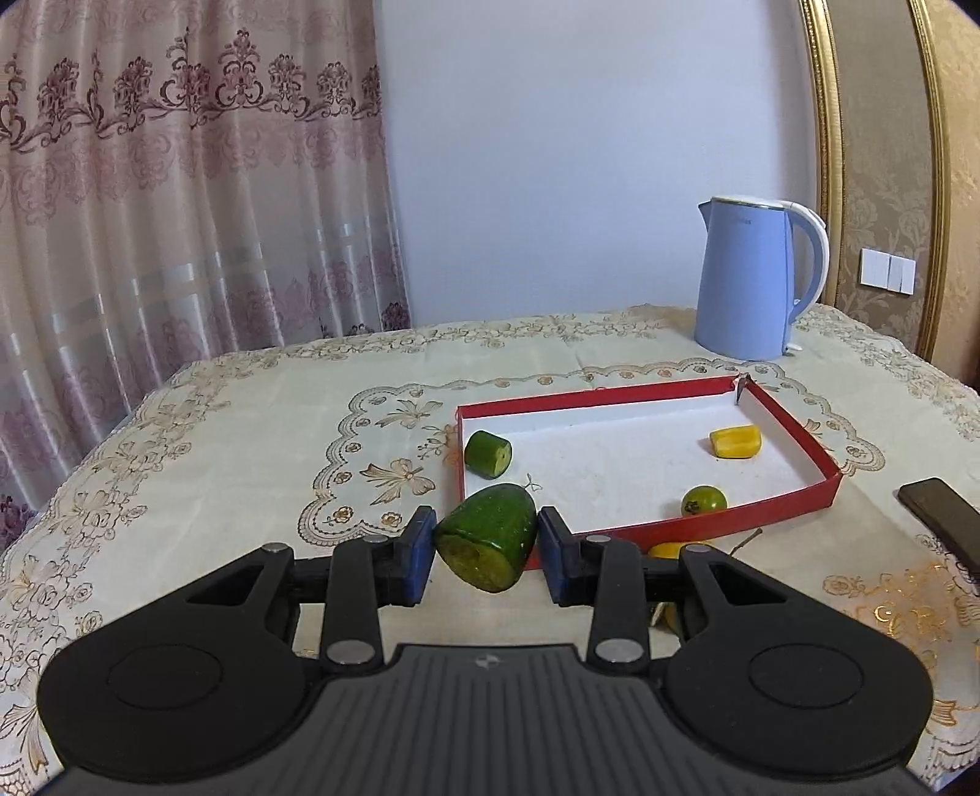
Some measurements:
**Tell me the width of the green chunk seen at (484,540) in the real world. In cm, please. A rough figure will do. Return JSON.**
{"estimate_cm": 3}

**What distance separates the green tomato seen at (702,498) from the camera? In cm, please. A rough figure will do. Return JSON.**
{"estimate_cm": 30}

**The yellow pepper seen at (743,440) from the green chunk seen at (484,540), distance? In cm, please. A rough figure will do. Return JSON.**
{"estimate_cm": 35}

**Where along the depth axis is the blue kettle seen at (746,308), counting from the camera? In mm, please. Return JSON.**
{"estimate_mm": 562}

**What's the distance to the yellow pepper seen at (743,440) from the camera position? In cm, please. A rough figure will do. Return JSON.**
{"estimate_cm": 38}

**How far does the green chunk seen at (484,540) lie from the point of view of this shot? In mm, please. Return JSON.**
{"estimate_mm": 124}

